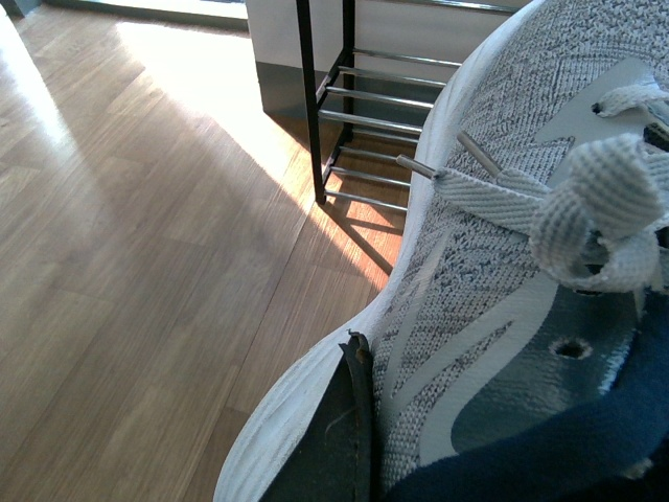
> Assess if the surface at (31, 394) is at a larger distance from the camera than the surface at (342, 188). Return JSON.
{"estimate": false}
> I'm trying to tell which is farther from the camera, the surface at (46, 314) or the surface at (438, 386). Return JSON.
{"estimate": "surface at (46, 314)"}
> Does the surface at (169, 53) appear closer to the camera than the surface at (27, 271) in this picture? Return JSON.
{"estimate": false}
> So how far away from us is the surface at (291, 334) in this picture in m? Return JSON.
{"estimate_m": 0.612}
> distance the surface at (291, 334) and the surface at (342, 188)
In m, please. Return JSON.
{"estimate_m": 0.306}
